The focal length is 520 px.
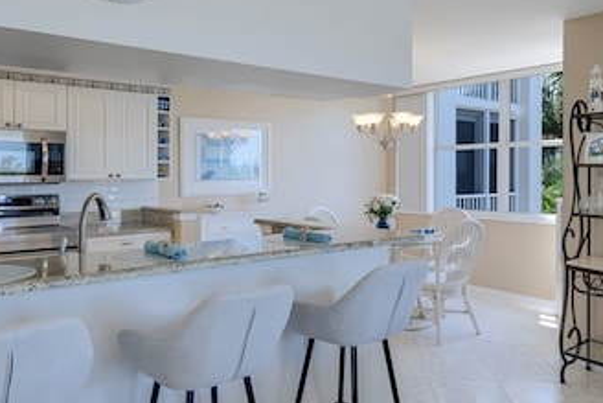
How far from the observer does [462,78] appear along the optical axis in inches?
235

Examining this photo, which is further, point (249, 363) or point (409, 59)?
point (409, 59)

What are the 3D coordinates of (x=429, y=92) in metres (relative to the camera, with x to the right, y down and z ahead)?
(1.56, -1.35, 6.40)

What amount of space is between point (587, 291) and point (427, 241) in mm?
1583

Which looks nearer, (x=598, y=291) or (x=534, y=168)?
(x=598, y=291)

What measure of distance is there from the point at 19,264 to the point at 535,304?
16.1 feet

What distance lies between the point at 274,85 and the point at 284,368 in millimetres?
1354

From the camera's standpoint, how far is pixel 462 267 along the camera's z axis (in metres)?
4.64

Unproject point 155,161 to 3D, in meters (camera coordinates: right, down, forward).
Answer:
(-1.38, -0.39, 4.83)

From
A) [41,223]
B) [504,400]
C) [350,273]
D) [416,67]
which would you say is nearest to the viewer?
[350,273]

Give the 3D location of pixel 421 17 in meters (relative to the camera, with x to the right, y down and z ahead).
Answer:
(0.86, -1.33, 3.72)

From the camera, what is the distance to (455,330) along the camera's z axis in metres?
4.70

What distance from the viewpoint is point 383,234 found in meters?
2.78

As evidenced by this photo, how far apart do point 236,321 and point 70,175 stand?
10.8 ft

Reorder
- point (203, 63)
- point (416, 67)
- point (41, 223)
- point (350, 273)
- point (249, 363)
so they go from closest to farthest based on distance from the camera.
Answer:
point (249, 363), point (203, 63), point (350, 273), point (41, 223), point (416, 67)

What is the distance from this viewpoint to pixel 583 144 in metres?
3.64

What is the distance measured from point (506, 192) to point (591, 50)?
232 centimetres

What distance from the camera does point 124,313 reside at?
1.89 metres

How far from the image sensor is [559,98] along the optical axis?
5.46 m

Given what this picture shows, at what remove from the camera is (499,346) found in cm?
428

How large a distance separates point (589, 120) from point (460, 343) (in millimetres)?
1987

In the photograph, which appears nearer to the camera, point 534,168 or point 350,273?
point 350,273

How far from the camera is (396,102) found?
6.87 m
